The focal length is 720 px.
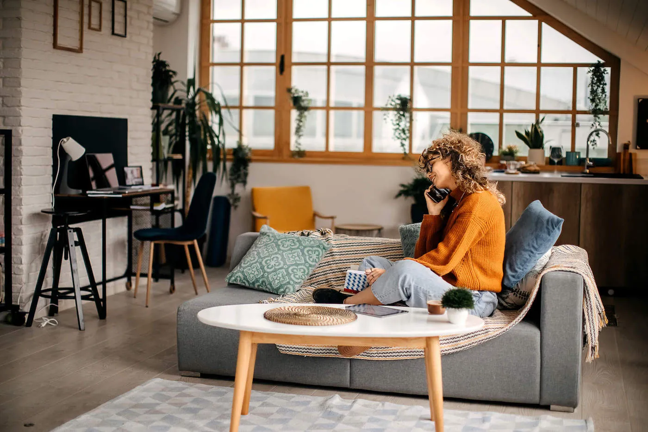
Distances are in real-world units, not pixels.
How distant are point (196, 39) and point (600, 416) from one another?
5.57 metres

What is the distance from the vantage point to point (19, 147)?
472 centimetres

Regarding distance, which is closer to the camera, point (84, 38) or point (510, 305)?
point (510, 305)

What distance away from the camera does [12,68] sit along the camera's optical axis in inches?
185

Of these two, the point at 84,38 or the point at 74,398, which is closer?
the point at 74,398

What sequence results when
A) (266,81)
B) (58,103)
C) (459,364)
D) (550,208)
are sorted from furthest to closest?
(266,81)
(550,208)
(58,103)
(459,364)

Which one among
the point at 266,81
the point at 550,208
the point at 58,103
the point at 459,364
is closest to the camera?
the point at 459,364

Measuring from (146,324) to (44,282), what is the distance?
84 centimetres

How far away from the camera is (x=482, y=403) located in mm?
3307

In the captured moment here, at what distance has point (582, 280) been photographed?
3170 mm

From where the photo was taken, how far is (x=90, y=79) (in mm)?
5395

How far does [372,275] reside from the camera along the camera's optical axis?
3291 millimetres

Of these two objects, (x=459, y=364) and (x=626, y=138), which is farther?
(x=626, y=138)

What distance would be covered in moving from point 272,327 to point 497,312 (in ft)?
4.48

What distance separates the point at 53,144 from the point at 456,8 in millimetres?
3961

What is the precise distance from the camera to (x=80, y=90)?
5289 mm

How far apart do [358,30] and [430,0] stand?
749 mm

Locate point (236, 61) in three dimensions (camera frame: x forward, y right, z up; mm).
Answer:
(7355, -894, 1579)

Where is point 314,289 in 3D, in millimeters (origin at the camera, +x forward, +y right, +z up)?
(3867, -54, -396)

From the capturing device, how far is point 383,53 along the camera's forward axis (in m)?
7.07

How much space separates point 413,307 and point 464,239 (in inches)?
17.5

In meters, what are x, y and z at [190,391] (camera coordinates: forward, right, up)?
(3.38, -0.63, -0.83)

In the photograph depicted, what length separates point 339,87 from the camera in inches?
283
